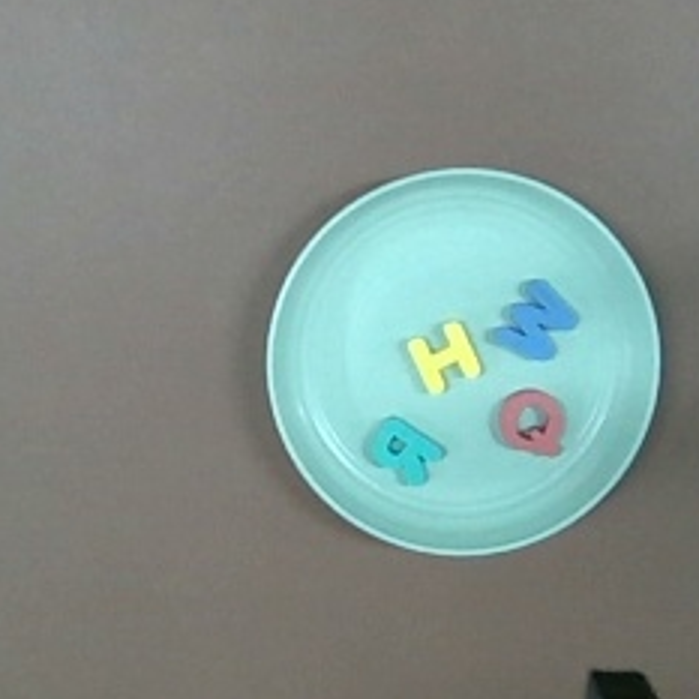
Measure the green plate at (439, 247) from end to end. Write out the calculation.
Real size: about 19.8 cm
Edges: (268, 361), (658, 361)
Size in pixels = 658 - 268 = 390 px
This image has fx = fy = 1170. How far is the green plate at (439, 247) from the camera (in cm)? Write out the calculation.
Depth = focal length * real size / size in pixels = 1170 * 19.8 / 390 = 59.4 cm
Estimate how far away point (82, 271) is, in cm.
61.4
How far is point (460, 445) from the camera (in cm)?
61.6
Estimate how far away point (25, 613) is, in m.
0.634
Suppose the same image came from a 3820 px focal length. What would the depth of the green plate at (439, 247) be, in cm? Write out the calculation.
Depth = focal length * real size / size in pixels = 3820 * 19.8 / 390 = 193.9 cm
